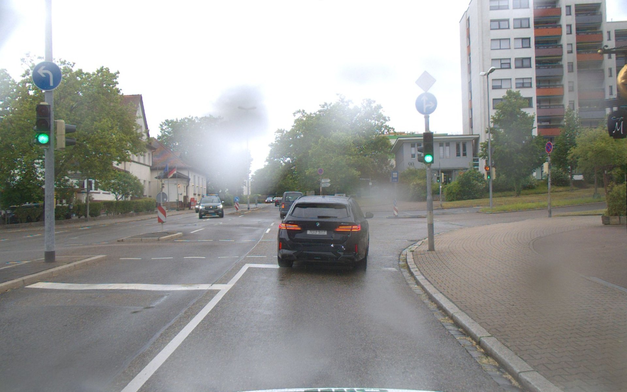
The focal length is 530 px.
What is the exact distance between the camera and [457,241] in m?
16.5

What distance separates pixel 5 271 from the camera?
31.5ft

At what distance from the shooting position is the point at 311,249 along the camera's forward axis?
10.0 m

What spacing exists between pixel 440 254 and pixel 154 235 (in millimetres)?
10599

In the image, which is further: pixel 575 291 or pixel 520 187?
pixel 520 187

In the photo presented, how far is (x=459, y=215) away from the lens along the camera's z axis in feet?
121

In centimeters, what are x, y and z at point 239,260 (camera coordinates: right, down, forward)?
(-178, 146, 1188)

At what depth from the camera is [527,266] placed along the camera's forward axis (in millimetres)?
10132

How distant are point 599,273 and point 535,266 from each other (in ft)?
4.00

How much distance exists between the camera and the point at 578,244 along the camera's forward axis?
1309 centimetres

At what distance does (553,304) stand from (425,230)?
16.2m

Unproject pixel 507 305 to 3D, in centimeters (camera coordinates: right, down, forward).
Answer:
(246, 141, 689)

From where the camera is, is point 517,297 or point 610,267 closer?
point 517,297

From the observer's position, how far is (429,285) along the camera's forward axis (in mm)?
8844

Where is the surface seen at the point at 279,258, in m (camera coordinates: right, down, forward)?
(-0.76, 1.19, 10.05)

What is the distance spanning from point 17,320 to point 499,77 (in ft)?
244

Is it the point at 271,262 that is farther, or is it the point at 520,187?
the point at 520,187

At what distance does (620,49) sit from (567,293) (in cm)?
325

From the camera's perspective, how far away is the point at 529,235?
1645 cm

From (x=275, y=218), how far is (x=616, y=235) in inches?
390

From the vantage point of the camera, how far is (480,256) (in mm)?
12048

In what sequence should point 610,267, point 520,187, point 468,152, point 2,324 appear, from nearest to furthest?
point 2,324 < point 610,267 < point 520,187 < point 468,152

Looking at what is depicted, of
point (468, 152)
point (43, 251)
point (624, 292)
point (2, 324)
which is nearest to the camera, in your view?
point (2, 324)
